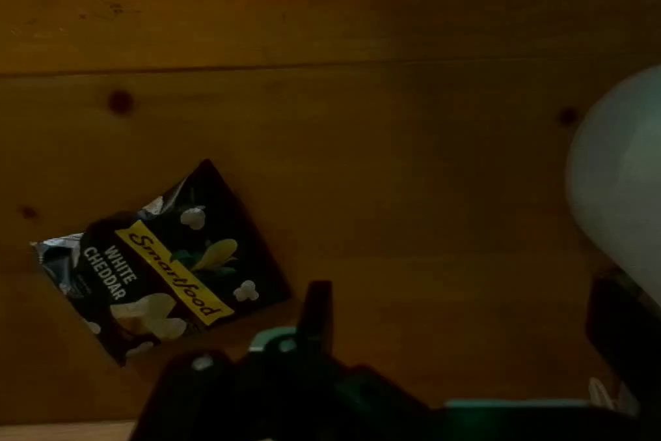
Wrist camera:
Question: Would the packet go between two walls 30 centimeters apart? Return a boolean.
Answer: True

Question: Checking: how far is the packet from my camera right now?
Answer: 36.9 centimeters

